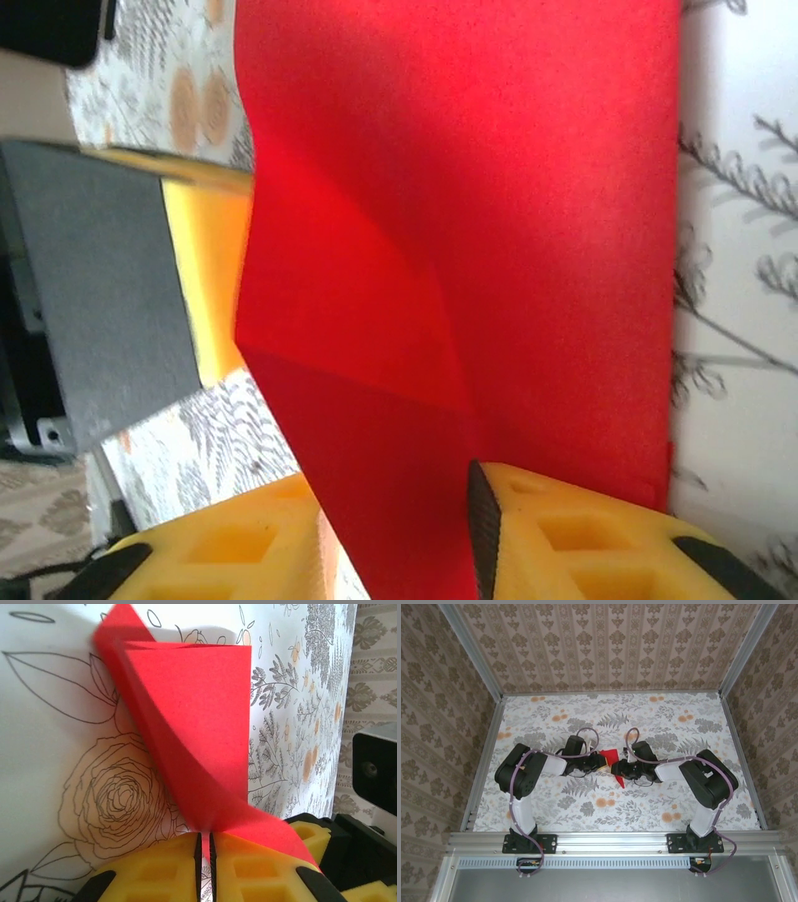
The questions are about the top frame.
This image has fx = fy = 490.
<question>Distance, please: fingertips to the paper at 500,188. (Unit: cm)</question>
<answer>around 5.8 cm</answer>
